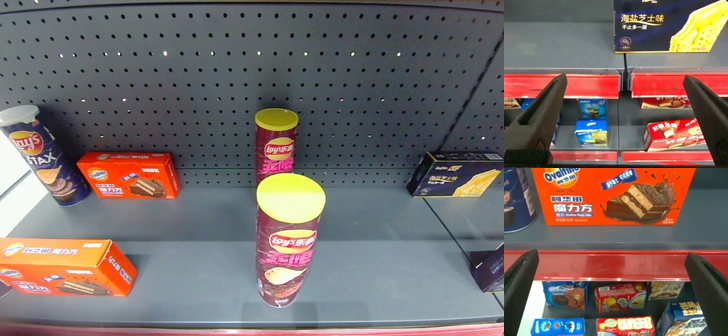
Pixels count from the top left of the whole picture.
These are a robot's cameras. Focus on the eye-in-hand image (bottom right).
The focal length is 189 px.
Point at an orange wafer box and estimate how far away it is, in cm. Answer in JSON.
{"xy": [610, 191], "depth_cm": 21.8}
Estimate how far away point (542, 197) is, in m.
0.226
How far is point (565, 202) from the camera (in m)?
0.229
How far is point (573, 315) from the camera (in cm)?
60.9
